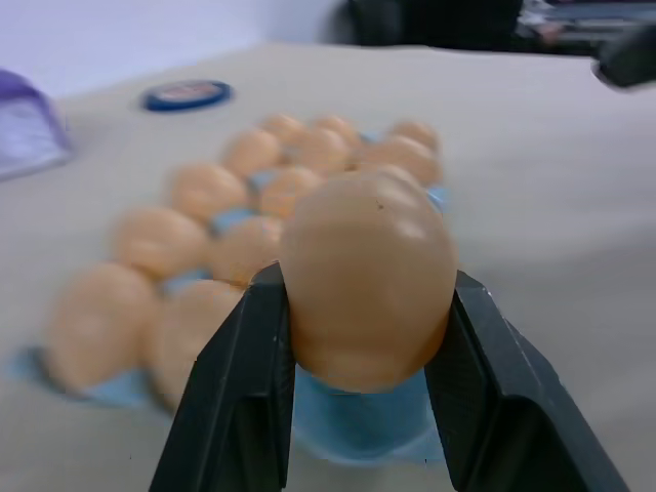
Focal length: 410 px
From the viewpoint of this photo, the spot at column 30, row 148 is 36.3 cm away.
As far as I can tell, the spot at column 344, row 163 is 24.8 cm from the camera.
The picture puts the spot at column 358, row 299 at a depth of 7.2 cm.
Looking through the camera, the spot at column 268, row 168 is about 23.8 cm away.
